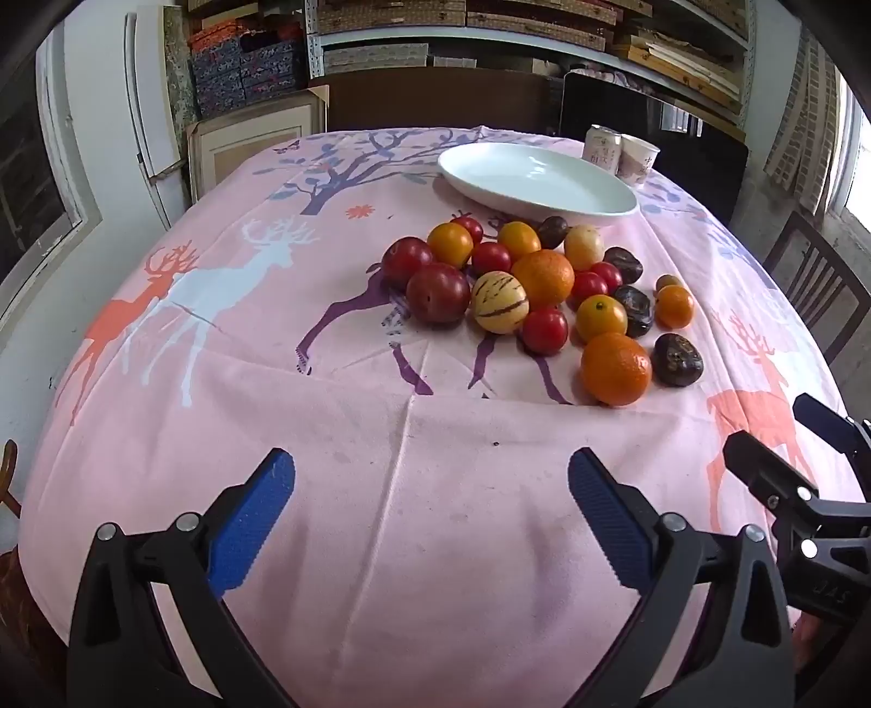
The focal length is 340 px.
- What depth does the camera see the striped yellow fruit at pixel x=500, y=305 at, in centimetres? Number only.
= 19.5
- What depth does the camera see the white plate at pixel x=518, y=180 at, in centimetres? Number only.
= 39.3
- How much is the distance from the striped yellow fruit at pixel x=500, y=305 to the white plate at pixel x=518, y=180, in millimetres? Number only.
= 297
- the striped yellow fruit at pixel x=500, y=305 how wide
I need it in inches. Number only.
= 1.4
